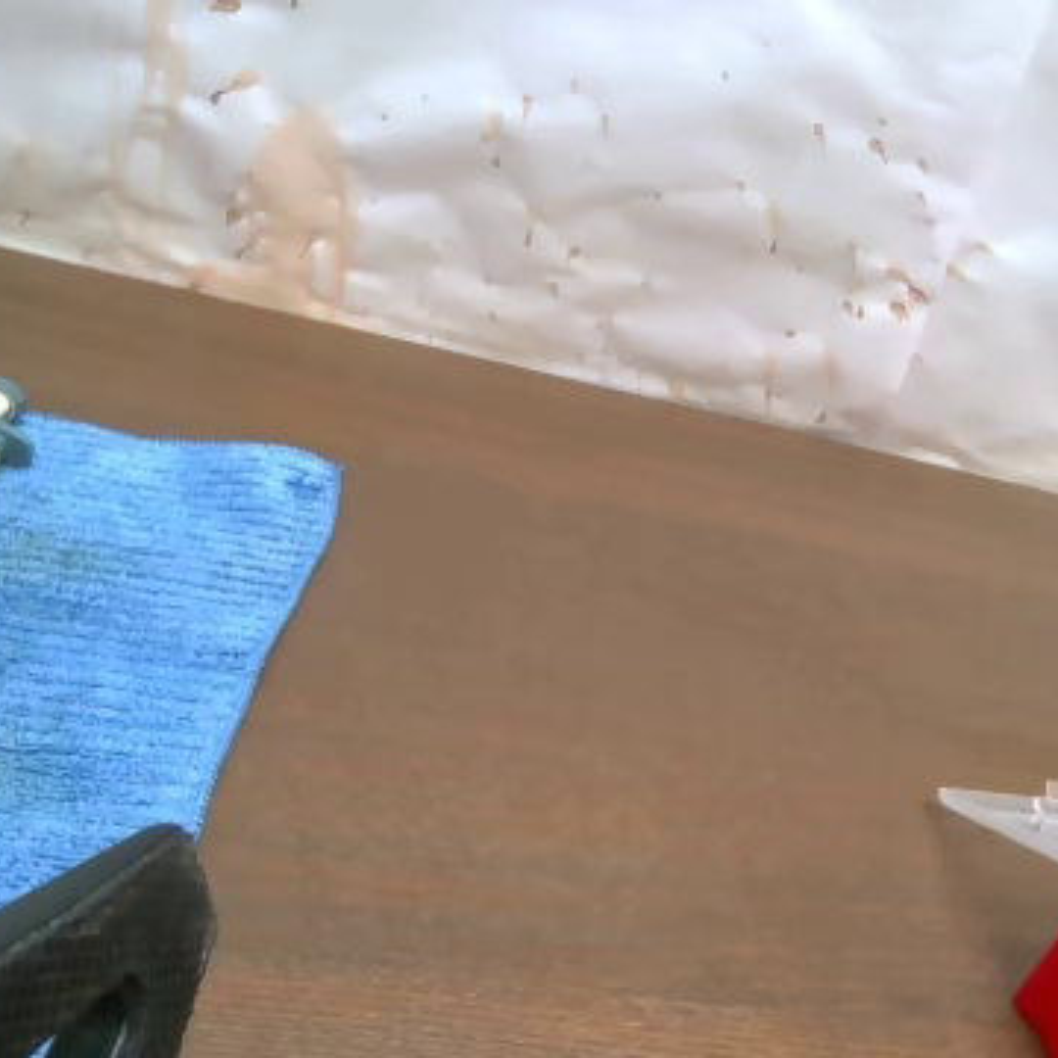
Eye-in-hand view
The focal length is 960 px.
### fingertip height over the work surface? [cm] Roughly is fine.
To bring its tips level with the work surface, the hand must descend 16 centimetres.

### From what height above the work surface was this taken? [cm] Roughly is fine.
The camera is 24 centimetres above the work surface.

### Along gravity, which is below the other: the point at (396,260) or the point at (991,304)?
The one that's lower is the point at (396,260).

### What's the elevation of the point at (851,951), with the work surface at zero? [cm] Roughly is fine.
Measured up from the work surface, the point at (851,951) is at 0 centimetres.

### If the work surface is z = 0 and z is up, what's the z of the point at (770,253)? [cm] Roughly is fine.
Relative to the work surface, the height of the point at (770,253) is 11 centimetres.

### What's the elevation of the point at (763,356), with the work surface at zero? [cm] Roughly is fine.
Measured up from the work surface, the point at (763,356) is at 4 centimetres.

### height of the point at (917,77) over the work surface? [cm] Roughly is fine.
Measured up from the work surface, the point at (917,77) is at 22 centimetres.

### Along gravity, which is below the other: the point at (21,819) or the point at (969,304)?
The one that's lower is the point at (21,819).

